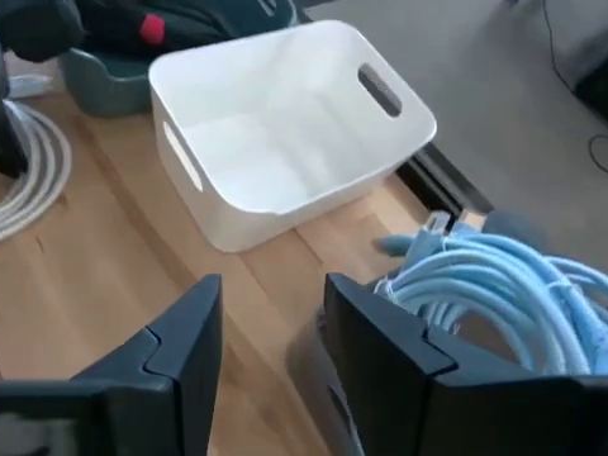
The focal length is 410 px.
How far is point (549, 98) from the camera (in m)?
2.04
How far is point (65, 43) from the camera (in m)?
0.24
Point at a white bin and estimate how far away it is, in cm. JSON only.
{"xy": [284, 128], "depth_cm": 39.2}
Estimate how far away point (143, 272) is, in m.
0.30
